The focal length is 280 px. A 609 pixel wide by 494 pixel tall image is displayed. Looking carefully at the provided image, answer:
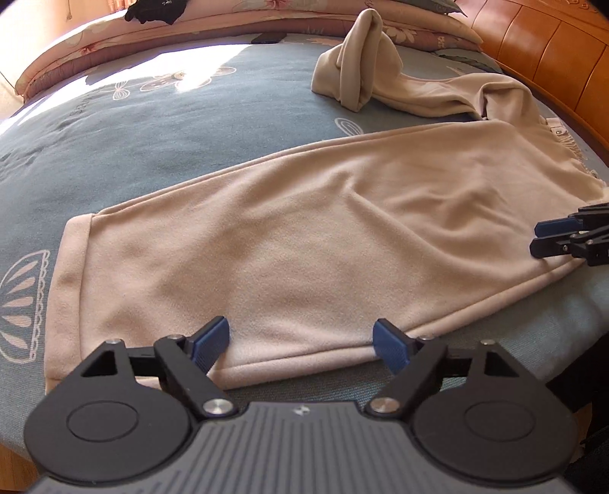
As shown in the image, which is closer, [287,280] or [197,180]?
[287,280]

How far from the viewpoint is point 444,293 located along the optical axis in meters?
0.173

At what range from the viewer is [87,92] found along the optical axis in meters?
0.403

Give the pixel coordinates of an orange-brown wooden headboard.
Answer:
(551, 41)

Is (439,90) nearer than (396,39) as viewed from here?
Yes

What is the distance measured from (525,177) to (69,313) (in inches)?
19.27

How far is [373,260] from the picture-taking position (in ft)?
0.610

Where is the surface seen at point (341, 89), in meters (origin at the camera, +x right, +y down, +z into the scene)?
(0.052, -0.212, 0.314)

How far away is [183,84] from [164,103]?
0.078m

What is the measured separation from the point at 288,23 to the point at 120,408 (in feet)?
3.417

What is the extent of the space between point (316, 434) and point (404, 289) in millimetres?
138

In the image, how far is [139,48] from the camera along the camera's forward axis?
2.066 ft

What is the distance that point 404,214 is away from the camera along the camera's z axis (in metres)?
0.212

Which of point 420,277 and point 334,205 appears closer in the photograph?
point 420,277

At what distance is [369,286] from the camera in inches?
6.89

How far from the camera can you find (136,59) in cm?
56.1

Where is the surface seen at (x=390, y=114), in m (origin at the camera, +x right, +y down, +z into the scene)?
(0.122, -0.195, 0.343)

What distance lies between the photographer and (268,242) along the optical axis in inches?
7.40
